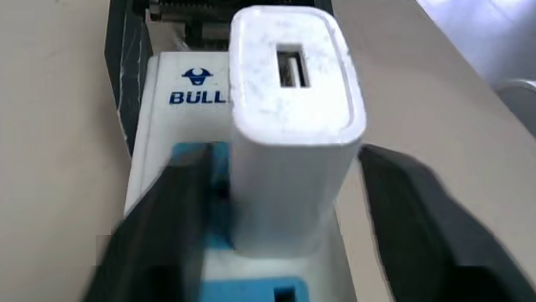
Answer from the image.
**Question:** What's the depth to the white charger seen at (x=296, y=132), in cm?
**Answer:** The distance between the lens and the white charger seen at (x=296, y=132) is 7.2 cm.

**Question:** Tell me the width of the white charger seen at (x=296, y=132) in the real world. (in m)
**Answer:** A grasp on the white charger seen at (x=296, y=132) requires a jaw opening of about 0.025 m.

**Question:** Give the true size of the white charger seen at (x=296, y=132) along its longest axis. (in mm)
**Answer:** The longest measurement of the white charger seen at (x=296, y=132) is around 61 mm.

